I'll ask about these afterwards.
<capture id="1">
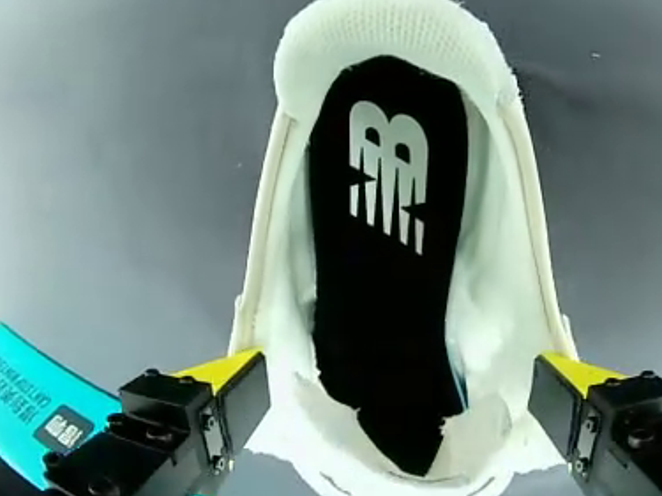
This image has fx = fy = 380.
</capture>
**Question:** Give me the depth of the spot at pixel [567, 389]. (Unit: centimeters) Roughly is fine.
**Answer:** 8 centimeters

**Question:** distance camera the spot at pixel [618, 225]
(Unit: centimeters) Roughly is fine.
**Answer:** 15 centimeters

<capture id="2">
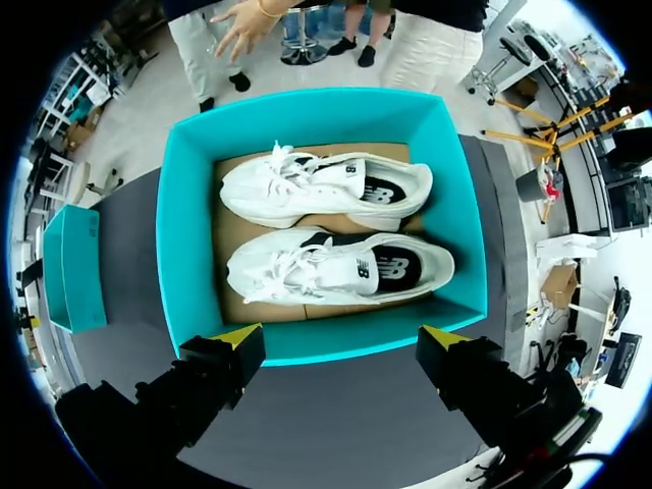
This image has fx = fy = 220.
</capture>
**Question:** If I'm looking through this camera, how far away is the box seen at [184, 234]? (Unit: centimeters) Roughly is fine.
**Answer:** 23 centimeters

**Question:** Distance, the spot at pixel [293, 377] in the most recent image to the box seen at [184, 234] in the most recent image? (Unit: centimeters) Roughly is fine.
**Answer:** 28 centimeters

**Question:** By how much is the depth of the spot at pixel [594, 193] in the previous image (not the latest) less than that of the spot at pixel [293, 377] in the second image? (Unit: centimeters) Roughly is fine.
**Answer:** 16 centimeters

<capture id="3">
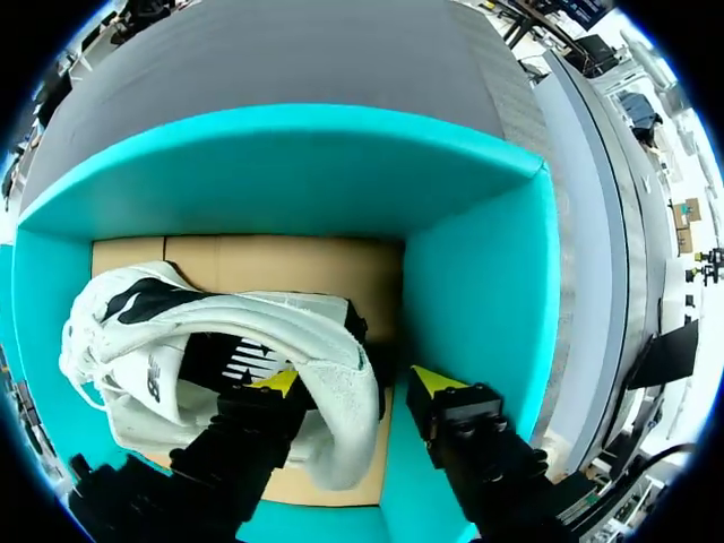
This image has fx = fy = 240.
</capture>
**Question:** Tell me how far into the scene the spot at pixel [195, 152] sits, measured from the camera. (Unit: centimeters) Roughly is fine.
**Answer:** 5 centimeters

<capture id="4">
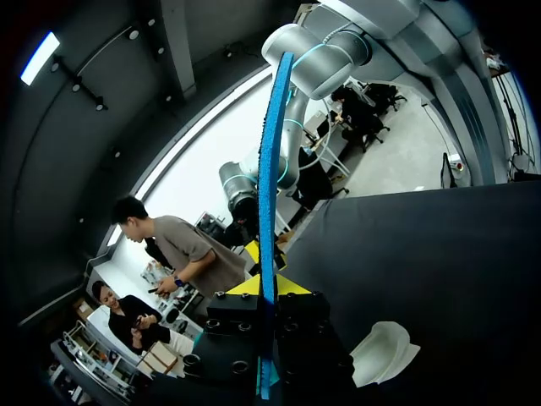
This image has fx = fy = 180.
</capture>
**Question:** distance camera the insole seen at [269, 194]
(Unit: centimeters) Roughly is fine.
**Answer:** 8 centimeters

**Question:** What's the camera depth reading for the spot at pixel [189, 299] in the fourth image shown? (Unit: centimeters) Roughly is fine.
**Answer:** 250 centimeters

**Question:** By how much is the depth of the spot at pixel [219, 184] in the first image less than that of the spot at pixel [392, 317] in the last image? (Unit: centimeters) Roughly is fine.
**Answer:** 4 centimeters

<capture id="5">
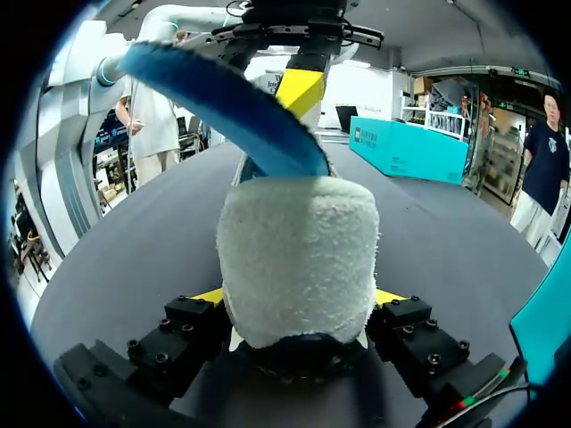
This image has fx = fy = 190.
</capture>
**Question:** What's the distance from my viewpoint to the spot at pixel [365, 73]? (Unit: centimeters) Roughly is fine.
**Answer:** 333 centimeters

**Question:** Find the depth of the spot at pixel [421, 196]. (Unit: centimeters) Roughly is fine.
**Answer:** 33 centimeters

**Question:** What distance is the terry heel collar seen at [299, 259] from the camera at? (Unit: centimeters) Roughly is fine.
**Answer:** 6 centimeters

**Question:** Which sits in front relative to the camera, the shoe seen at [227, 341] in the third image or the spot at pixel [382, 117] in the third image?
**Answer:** the spot at pixel [382, 117] in the third image

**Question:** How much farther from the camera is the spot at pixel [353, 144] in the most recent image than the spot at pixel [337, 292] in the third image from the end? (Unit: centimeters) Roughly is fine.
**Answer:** 49 centimeters

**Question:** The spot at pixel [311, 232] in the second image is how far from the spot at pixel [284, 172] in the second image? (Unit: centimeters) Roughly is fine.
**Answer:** 9 centimeters

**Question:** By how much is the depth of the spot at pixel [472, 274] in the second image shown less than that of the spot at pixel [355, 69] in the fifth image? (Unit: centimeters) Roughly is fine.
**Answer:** 306 centimeters

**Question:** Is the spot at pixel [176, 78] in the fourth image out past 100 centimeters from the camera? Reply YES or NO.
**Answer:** YES

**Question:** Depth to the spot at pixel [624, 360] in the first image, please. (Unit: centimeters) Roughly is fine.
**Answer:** 18 centimeters

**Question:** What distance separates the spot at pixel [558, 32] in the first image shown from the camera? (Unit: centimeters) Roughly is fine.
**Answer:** 13 centimeters

